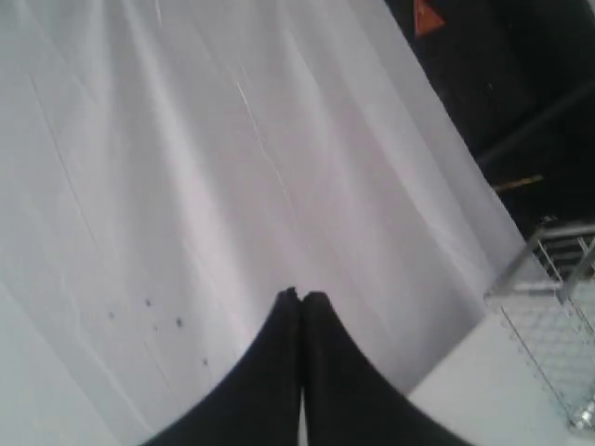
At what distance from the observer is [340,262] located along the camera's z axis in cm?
80.7

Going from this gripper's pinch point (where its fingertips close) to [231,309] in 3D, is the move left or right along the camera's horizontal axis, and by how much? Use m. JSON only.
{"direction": "left", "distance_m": 0.101}

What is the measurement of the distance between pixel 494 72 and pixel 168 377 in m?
1.523

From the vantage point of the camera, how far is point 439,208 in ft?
2.896

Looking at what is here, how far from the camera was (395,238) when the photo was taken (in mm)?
853

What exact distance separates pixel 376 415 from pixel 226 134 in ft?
2.470

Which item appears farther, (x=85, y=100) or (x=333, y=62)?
(x=333, y=62)

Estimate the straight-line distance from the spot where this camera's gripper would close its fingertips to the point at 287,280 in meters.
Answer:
0.648

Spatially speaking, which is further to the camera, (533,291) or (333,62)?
(333,62)

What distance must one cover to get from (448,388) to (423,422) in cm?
71.5

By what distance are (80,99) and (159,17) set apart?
0.681 ft

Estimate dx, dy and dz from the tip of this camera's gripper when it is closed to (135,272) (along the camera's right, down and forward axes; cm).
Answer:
(-23.9, 7.3, 56.1)

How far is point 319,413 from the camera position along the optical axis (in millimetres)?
68

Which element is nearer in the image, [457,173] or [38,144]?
[38,144]

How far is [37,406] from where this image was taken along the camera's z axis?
2.000ft

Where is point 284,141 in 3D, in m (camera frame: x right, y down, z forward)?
(-0.021, -0.109, 0.827)

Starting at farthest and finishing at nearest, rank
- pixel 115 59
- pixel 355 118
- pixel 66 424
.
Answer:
pixel 355 118 → pixel 115 59 → pixel 66 424

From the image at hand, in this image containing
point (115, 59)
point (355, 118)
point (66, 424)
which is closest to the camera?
point (66, 424)

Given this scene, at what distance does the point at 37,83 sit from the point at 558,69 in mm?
1587

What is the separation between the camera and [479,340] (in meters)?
0.712

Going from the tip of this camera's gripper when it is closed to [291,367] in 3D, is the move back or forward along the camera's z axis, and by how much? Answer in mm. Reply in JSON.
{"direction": "back", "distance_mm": 39}

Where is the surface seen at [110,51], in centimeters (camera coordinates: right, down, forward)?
(-29.9, -24.3, 74.4)

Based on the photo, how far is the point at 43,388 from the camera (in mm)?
614

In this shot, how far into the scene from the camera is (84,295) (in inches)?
25.67

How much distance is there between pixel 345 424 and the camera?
0.208ft

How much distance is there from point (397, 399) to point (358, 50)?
0.927 m

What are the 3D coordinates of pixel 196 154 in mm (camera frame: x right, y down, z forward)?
(-164, -79, 758)
